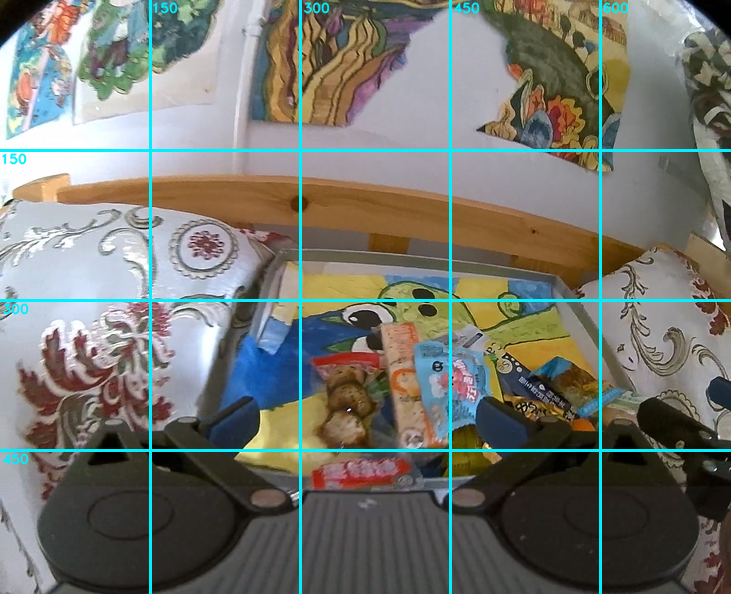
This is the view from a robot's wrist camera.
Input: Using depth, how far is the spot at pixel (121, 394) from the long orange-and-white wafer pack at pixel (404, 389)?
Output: 0.210 metres
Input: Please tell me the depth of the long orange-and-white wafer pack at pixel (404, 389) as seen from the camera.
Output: 0.243 metres
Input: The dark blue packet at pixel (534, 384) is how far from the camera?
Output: 0.278 metres
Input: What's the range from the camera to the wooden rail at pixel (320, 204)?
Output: 0.357 metres
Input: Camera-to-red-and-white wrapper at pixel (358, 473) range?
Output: 0.187 metres
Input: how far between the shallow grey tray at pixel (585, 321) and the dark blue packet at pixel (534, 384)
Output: 0.129 metres
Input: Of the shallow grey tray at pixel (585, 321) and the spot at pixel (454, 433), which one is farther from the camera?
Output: the shallow grey tray at pixel (585, 321)
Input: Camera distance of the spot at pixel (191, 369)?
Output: 0.223 metres
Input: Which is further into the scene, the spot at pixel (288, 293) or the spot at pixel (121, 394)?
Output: the spot at pixel (288, 293)
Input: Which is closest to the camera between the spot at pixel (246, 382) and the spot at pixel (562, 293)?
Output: the spot at pixel (246, 382)
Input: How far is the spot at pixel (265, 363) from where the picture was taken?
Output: 0.261 metres
